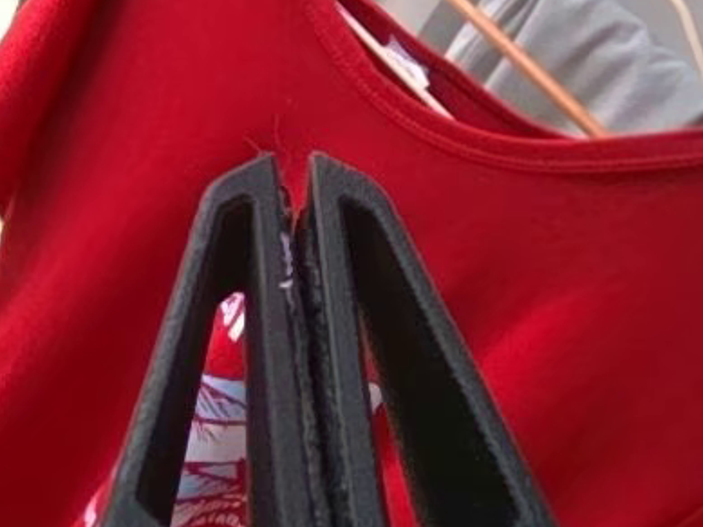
Out of the pale grey garment at column 584, row 60 and the spot at column 642, row 221, the one further from the camera is the pale grey garment at column 584, row 60.
Of the two, the spot at column 47, row 320 and the spot at column 622, row 434, the one nearest the camera is the spot at column 622, row 434.
The spot at column 188, row 163 lies at a distance from the pale grey garment at column 584, row 60 of about thirty-six centimetres.
Measured from the camera, the spot at column 181, row 150 is sixty-one centimetres away.
The z-distance from the camera to the spot at column 244, row 35 is fifty-nine centimetres.
From the lens, the spot at column 132, row 316 is about sixty-five centimetres away.
The direct distance between the spot at column 181, row 150 and the spot at column 622, row 434 works out to twenty-six centimetres.
